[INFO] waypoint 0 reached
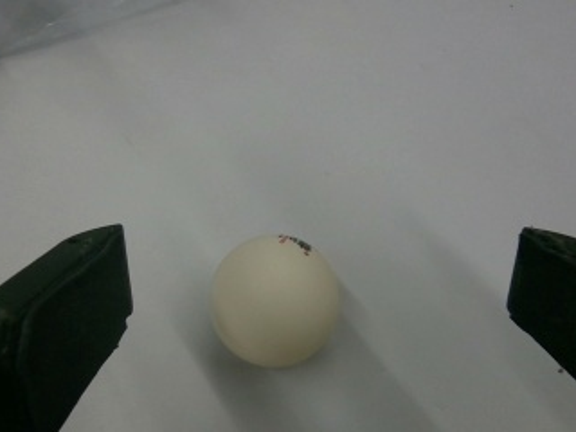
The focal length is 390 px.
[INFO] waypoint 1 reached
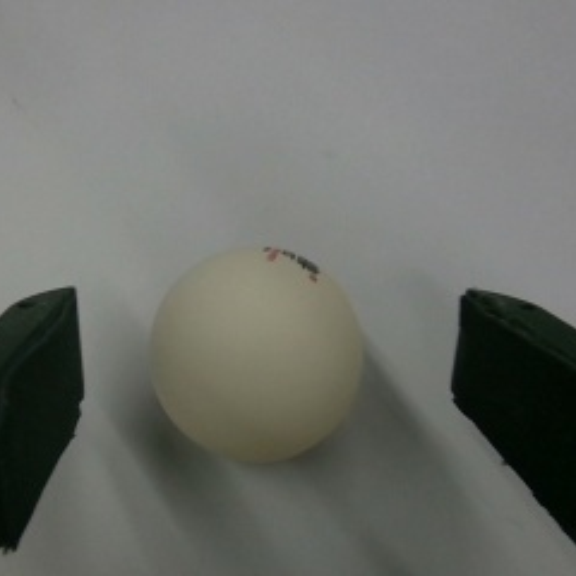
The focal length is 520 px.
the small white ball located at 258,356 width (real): 3.7cm
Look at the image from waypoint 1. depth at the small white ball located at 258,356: 8.2cm
